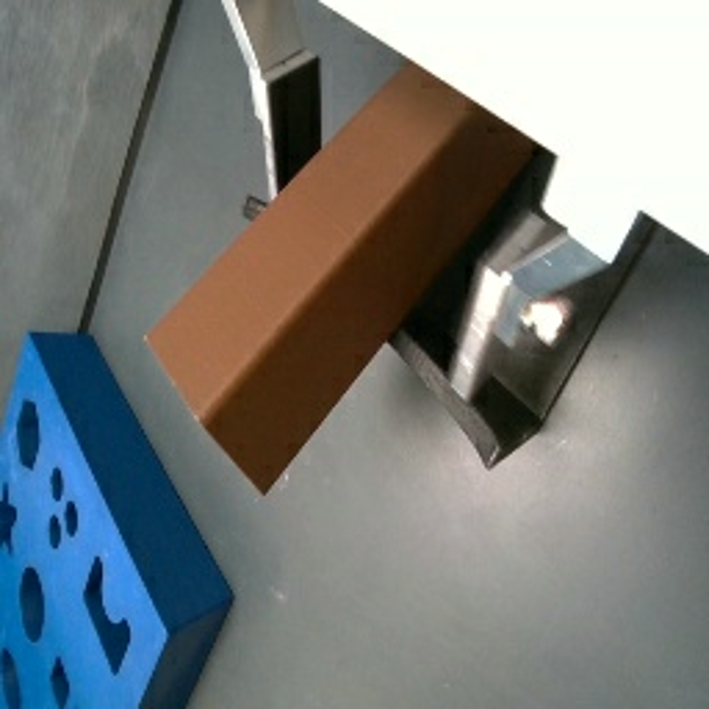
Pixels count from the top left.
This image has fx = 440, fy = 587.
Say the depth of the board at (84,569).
11.3 inches

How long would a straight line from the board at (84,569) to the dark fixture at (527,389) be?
11.3 inches

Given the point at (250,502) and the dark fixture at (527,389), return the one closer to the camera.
The dark fixture at (527,389)

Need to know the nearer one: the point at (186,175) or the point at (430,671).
The point at (430,671)

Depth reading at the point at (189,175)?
12.2 inches

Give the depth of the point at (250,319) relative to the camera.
4.3 inches

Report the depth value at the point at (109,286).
14.4 inches

